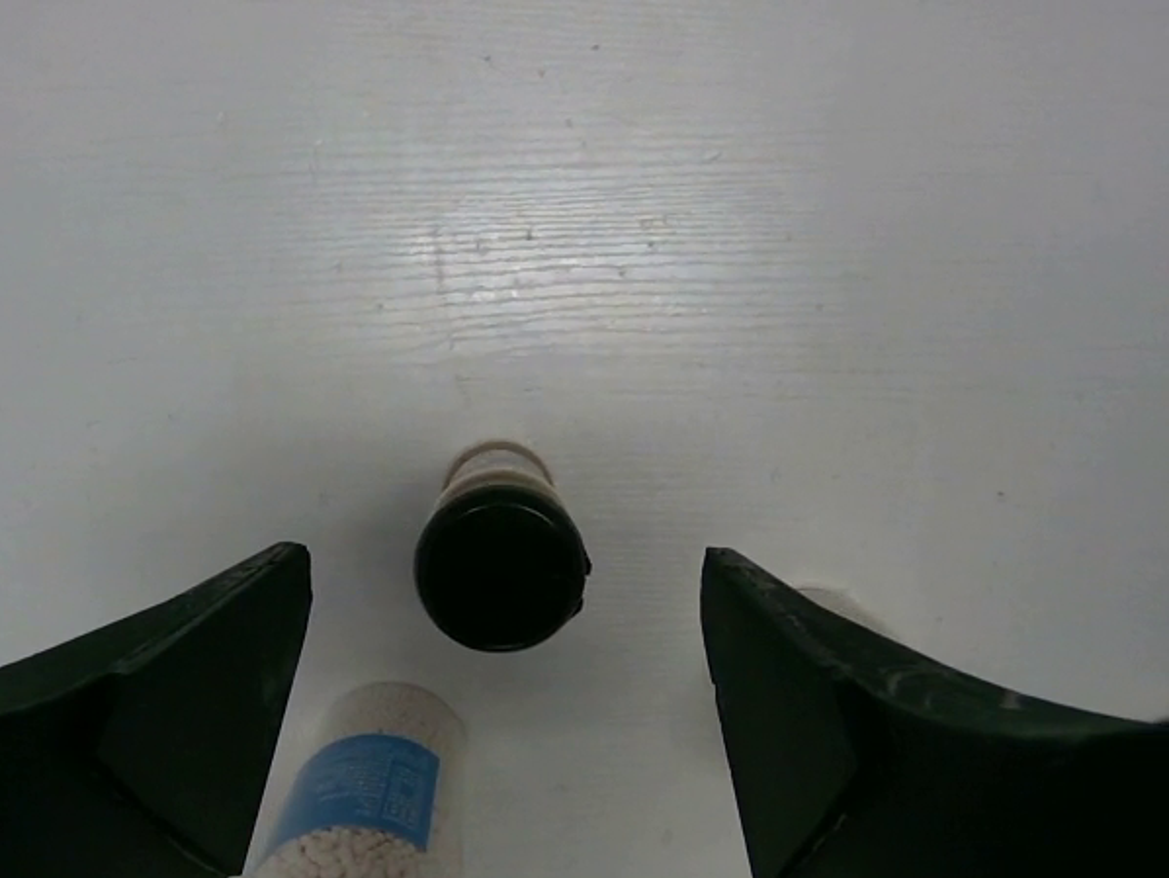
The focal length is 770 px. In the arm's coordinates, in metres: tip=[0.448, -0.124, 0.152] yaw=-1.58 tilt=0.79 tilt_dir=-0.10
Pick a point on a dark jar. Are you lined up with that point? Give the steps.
Dark jar: at (501, 571)
Spot straight below the gripper: (495, 536)
Error right in the picture ≈ 0.001 m
Error up in the picture ≈ -0.009 m
Picture right, in the arm's axes = (cos(yaw), sin(yaw)) = (cos(-1.58), sin(-1.58)) = (-0.009, -1.000)
Picture up, in the arm's axes = (-sin(yaw), cos(yaw)) = (1.000, -0.009)
Move = error right × picture right + error up × picture up = 0.001 × (-0.009, -1.000) + (-0.009) × (1.000, -0.009) = (-0.009, -0.001) m
Goal = tip + move = (0.448, -0.124) + (-0.009, -0.001) = (0.439, -0.125) m
Distance to move = √((-0.009)² + (-0.001)²) = 0.009 m
Lined up (within 0.02 m)? 0.009 < 0.02, so yes
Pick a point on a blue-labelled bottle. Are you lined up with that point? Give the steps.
Blue-labelled bottle: at (358, 824)
Spot straight below the gripper: (495, 536)
Error right in the picture ≈ -0.037 m
Error up in the picture ≈ -0.082 m
Picture right, in the arm's axes = (cos(yaw), sin(yaw)) = (cos(-1.58), sin(-1.58)) = (-0.009, -1.000)
Picture up, in the arm's axes = (-sin(yaw), cos(yaw)) = (1.000, -0.009)
Move = error right × picture right + error up × picture up = -0.037 × (-0.009, -1.000) + (-0.082) × (1.000, -0.009) = (-0.082, 0.038) m
Goal = tip + move = (0.448, -0.124) + (-0.082, 0.038) = (0.366, -0.086) m
Distance to move = √((-0.082)² + 0.038²) = 0.090 m
Lined up (within 0.02 m)? 0.090 ≥ 0.02, so no
